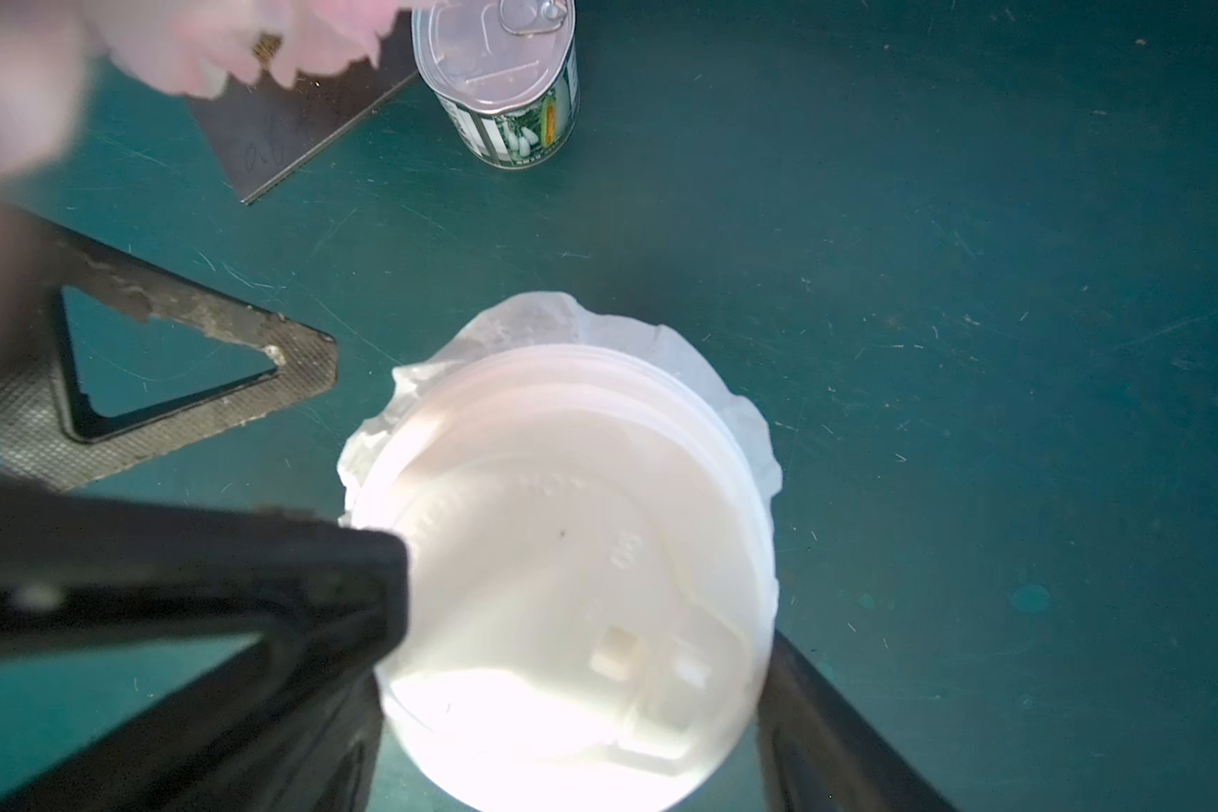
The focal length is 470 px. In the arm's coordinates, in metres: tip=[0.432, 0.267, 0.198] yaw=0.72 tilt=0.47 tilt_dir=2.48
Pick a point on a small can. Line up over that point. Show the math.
Small can: at (493, 48)
Spot straight below the gripper: (558, 675)
Gap right in the image ≈ -0.043 m
Gap up in the image ≈ 0.204 m
Image right, in the arm's axes = (cos(yaw), sin(yaw)) = (cos(0.72), sin(0.72)) = (0.752, 0.659)
Image up, in the arm's axes = (-sin(yaw), cos(yaw)) = (-0.659, 0.752)
Move = gap right * image right + gap up * image up = -0.043 * (0.752, 0.659) + 0.204 * (-0.659, 0.752) = (-0.167, 0.125) m
New position = tip + move = (0.432, 0.267) + (-0.167, 0.125) = (0.265, 0.392) m
Distance to move = sqrt((-0.167)^2 + 0.125^2) = 0.209 m
Lined up before moving (within 0.02 m)? 0.209 >= 0.02, so no
